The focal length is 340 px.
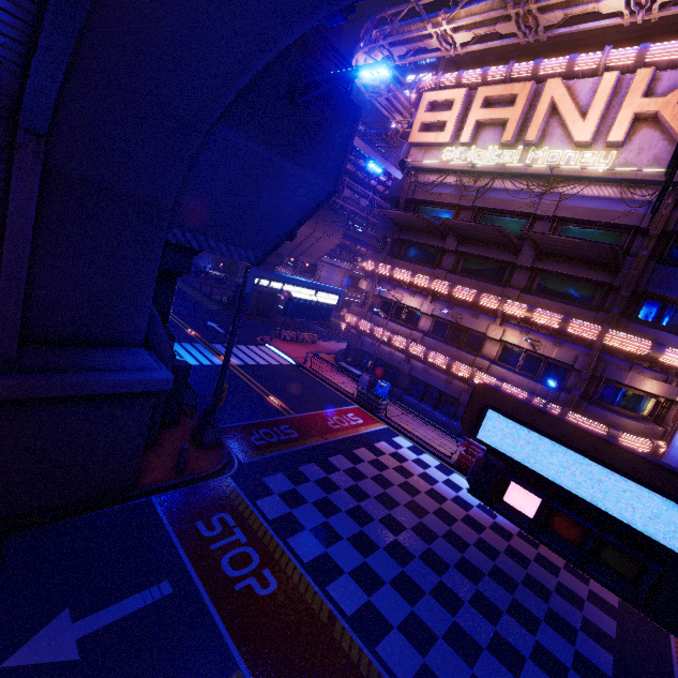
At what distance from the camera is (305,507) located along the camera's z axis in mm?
12349

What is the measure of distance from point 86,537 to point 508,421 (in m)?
10.5

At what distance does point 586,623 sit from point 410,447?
9820 millimetres

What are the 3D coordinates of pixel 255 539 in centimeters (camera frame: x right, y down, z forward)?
(-252, 604, 1037)

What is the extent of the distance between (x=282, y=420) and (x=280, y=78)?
14330 millimetres

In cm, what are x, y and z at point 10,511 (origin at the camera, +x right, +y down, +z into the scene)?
(-797, 418, 834)

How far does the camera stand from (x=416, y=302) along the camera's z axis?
25433mm

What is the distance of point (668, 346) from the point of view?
55.3 ft

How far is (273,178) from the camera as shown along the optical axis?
1059cm

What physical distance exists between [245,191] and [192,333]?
61.3 feet

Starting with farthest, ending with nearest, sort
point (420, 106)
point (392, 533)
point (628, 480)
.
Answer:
point (420, 106)
point (392, 533)
point (628, 480)

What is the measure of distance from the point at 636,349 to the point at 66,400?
74.9 feet

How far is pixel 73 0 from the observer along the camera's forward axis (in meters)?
4.49

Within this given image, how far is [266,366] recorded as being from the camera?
2486 centimetres

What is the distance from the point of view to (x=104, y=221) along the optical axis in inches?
311

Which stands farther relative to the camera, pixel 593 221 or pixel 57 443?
pixel 593 221

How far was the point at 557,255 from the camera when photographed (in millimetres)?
19289

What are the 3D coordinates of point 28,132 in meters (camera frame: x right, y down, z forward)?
(-5.68, -3.78, 6.25)

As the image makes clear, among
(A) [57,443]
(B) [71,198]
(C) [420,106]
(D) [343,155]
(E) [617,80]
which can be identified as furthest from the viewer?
(C) [420,106]

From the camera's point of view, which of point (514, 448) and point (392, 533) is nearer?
point (514, 448)

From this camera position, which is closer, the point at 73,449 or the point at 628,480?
the point at 628,480

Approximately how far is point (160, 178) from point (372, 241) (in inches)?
1598

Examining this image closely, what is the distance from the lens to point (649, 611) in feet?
12.8
